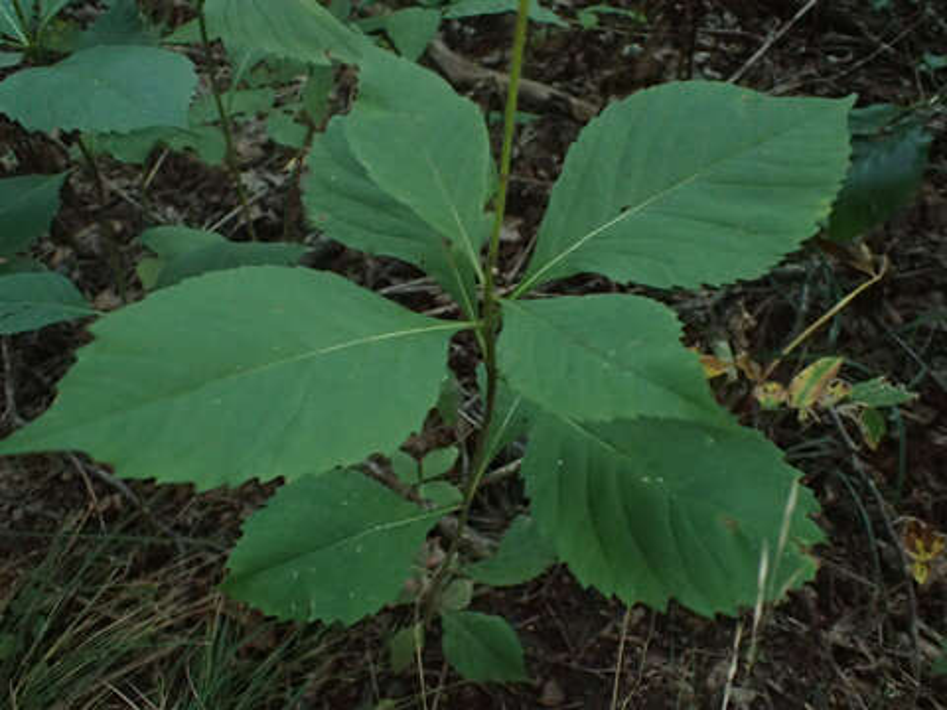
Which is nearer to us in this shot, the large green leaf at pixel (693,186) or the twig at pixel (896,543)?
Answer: Of the large green leaf at pixel (693,186) and the twig at pixel (896,543), nearest the camera position is the large green leaf.
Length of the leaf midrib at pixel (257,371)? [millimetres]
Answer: The real-world length of the leaf midrib at pixel (257,371) comes to approximately 129 mm.
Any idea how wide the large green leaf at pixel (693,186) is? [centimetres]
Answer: For the large green leaf at pixel (693,186), the width is 6.8 cm.
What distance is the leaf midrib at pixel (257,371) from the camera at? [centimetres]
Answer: From the viewpoint of this photo, the leaf midrib at pixel (257,371) is 30.1 cm away.
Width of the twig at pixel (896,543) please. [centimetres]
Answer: Width-wise, the twig at pixel (896,543) comes in at 0.4 cm.
